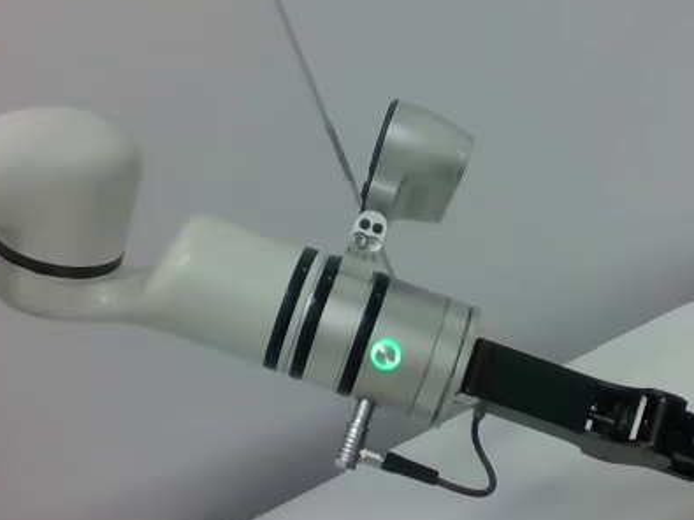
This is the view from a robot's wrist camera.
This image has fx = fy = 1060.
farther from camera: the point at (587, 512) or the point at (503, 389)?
point at (587, 512)
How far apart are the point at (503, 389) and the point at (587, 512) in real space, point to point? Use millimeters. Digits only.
149
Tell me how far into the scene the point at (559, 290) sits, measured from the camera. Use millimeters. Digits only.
838
